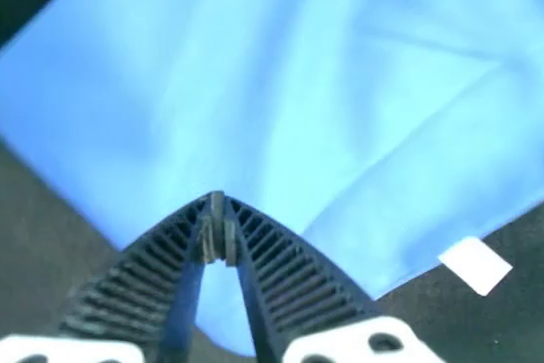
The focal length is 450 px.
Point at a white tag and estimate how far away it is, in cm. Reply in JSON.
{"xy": [475, 264], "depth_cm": 18.6}
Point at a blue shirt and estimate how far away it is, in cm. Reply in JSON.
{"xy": [331, 62], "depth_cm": 18.1}
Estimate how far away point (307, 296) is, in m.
0.091
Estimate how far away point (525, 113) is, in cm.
17.4
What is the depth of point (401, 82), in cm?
17.9
